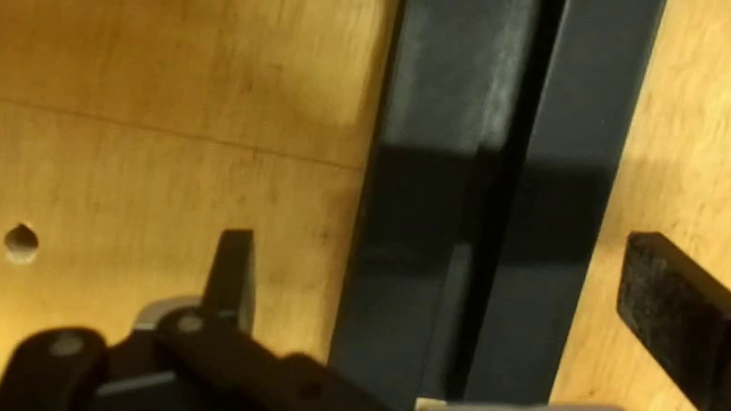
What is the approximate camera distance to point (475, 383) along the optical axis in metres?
0.21

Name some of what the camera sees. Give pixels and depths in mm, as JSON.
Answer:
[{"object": "grooved matte-black bar", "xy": [495, 119], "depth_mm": 187}, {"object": "tan wooden table", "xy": [149, 45], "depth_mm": 176}]

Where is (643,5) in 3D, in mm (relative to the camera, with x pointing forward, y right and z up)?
(176, 69, 51)

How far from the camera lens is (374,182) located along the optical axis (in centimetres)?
18.3

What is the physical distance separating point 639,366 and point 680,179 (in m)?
0.06

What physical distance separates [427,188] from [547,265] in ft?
0.14

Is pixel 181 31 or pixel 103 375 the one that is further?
pixel 181 31

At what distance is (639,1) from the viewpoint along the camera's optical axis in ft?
0.57

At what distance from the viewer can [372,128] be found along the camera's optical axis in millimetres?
190

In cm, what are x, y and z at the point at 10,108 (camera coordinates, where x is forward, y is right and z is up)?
(17.6, -9.5, 2.6)

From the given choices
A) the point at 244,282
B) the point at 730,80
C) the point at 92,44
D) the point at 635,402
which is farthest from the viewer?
the point at 635,402

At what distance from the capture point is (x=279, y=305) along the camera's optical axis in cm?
20.5

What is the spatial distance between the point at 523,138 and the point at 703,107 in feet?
0.18

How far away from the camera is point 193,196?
191 mm

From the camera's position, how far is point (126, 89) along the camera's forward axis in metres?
0.18

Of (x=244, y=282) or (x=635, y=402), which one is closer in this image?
(x=244, y=282)

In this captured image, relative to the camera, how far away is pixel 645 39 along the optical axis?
0.18 meters

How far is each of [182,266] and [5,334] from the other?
5.7 centimetres
